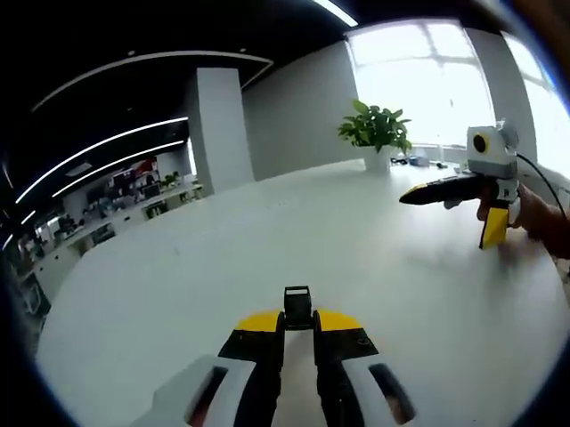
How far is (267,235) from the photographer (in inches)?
12.38

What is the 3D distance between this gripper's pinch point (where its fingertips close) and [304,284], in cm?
6.4

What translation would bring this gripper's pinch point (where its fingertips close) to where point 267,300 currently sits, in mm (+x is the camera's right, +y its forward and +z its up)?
(-23, 45, -23)

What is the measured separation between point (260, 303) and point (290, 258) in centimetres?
8.1

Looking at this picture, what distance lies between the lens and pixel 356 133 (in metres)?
0.825

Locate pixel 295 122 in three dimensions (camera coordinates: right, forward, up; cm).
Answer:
(2.4, 264.3, 157.8)

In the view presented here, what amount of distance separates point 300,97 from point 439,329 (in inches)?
119.99

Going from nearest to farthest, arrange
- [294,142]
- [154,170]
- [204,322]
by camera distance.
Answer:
[204,322] < [294,142] < [154,170]

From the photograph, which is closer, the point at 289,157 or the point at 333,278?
the point at 333,278

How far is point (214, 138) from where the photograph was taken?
2133 mm

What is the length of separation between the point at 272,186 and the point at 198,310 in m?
0.652

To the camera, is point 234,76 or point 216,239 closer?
point 216,239

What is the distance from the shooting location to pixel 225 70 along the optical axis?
1.905 metres

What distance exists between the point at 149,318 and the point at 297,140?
9.789ft

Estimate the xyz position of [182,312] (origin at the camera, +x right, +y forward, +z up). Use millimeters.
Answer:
(-118, 157, -94)

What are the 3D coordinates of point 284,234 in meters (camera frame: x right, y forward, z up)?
(-0.015, 0.307, -0.018)

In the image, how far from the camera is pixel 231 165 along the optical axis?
2.403 m

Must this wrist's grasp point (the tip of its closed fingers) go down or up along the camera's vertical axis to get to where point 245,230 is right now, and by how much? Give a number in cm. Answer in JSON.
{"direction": "up", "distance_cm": 3.6}

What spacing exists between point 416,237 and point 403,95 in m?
2.341

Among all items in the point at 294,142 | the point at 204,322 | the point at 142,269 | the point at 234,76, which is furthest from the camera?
the point at 294,142

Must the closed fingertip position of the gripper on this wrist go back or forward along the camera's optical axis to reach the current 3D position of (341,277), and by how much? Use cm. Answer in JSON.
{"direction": "forward", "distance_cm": 6.0}

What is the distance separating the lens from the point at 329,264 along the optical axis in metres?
0.211

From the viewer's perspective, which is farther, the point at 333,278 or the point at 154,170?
the point at 154,170

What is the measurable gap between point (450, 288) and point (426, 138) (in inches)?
89.87

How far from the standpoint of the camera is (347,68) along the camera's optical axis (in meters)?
1.787

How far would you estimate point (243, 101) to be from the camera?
10.295ft

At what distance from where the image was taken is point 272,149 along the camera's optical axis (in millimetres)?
3167
